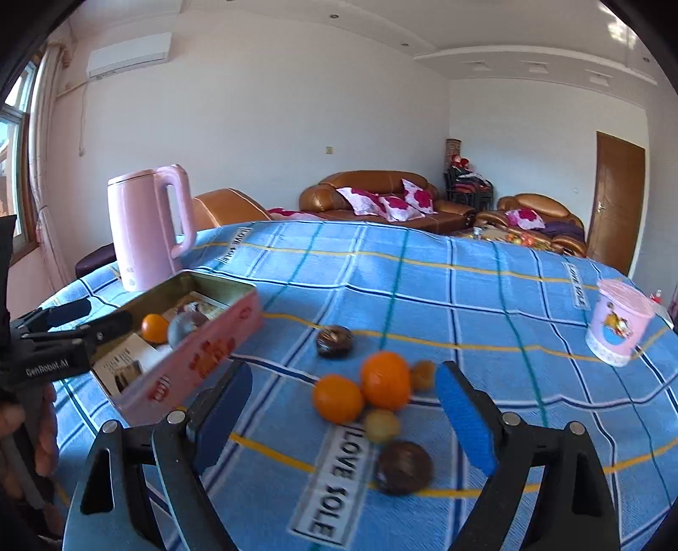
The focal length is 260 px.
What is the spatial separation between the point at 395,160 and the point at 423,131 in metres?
0.876

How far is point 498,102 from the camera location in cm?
276.1

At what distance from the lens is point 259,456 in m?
0.148

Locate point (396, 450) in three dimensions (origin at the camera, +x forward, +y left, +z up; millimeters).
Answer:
(132, -33, -95)

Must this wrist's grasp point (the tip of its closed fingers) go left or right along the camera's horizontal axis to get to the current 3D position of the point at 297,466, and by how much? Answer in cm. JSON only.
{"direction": "left", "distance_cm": 3.1}

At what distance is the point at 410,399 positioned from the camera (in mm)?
196

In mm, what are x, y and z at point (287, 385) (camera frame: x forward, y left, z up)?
(210, 47, -80)

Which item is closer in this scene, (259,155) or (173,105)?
(173,105)

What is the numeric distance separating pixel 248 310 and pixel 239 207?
1097mm

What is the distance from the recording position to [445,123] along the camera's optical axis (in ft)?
11.633

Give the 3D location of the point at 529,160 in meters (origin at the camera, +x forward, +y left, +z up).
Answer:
(2.790, -2.837, 1.992)

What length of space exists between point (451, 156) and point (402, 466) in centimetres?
447.3

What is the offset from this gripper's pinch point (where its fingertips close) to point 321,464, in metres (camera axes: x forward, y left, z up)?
(0.017, 0.015, -0.079)

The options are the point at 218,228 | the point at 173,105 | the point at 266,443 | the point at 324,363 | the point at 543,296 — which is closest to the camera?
the point at 266,443

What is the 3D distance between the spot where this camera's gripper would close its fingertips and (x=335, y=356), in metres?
0.114

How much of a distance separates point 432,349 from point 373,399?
106 millimetres

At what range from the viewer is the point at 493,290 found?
332 mm

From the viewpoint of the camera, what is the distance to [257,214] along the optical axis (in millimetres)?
1171

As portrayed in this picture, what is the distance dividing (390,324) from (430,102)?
14.520 feet

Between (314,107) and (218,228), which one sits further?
(314,107)

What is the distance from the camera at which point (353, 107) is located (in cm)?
251.8

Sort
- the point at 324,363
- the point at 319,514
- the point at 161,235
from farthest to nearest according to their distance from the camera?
the point at 161,235 > the point at 324,363 > the point at 319,514

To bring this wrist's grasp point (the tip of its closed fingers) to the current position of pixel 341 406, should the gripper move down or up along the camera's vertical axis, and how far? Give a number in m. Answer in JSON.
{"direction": "down", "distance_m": 0.042}

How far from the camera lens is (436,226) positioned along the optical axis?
2573 mm

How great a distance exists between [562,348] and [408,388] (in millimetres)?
222

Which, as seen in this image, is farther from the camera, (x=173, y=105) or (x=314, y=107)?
(x=314, y=107)

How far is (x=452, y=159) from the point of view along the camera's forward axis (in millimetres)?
3506
